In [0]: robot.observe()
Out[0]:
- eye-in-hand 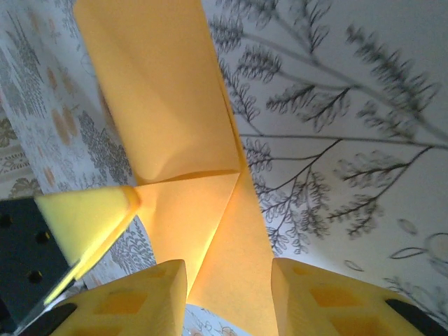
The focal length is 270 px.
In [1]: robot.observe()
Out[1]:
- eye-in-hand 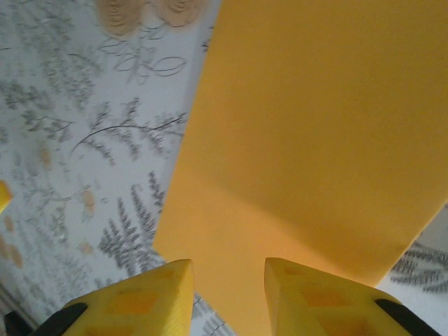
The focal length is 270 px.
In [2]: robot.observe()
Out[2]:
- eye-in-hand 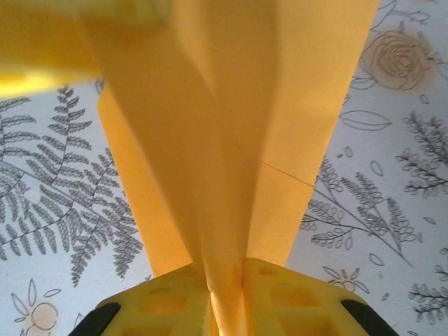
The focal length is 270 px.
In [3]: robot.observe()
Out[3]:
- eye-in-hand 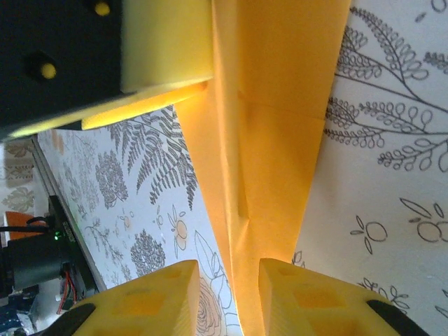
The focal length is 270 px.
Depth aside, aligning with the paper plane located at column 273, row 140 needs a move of 16 mm to the right and 39 mm up.
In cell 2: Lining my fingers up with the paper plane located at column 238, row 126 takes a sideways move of 4 mm to the right.
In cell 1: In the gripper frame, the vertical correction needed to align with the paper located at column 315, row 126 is 44 mm up.
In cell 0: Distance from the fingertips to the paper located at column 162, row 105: 81 mm.
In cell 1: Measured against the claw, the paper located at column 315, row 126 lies right.
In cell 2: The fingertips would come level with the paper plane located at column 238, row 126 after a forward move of 41 mm.
